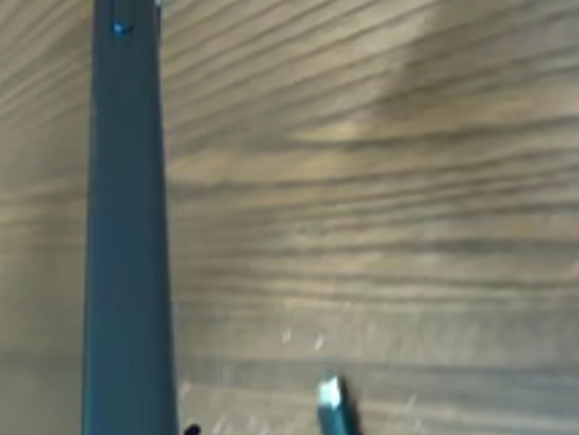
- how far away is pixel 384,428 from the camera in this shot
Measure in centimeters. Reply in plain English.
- The distance between the lens and pixel 384,428 is 26.9 centimeters.
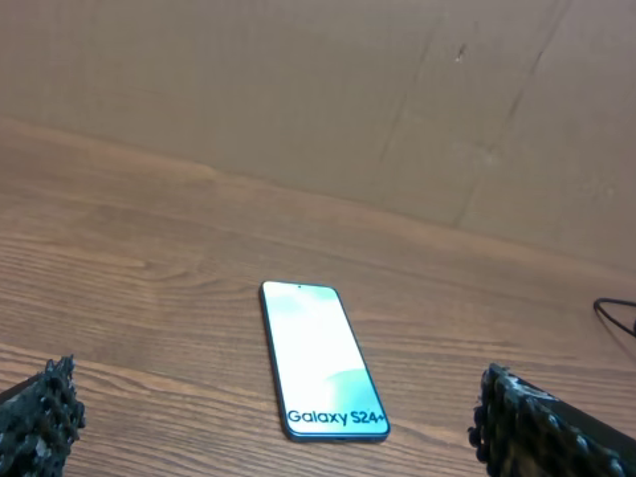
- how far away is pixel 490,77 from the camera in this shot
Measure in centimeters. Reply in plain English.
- The distance between the lens and pixel 490,77 is 57.2 centimeters.
